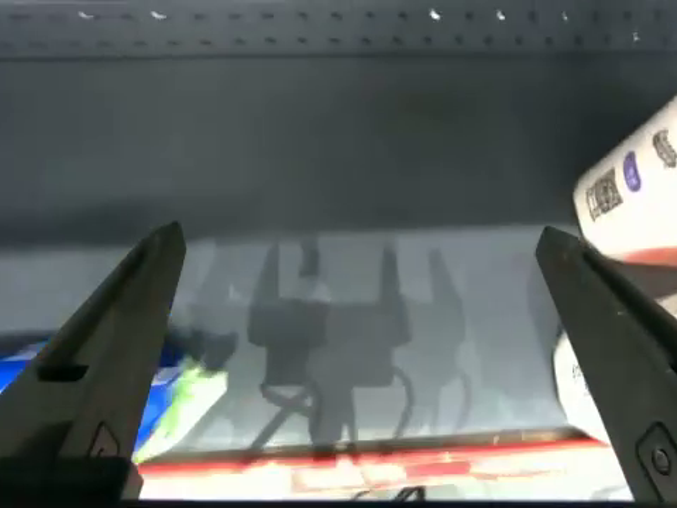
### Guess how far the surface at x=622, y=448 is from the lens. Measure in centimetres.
9.5 centimetres

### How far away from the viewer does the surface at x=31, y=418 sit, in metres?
0.072 metres

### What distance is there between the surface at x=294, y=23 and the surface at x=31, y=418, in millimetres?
359 millimetres

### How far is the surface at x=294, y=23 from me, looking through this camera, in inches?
14.4 inches

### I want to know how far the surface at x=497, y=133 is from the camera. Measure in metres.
0.364 metres

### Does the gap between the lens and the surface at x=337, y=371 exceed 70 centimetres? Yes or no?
no

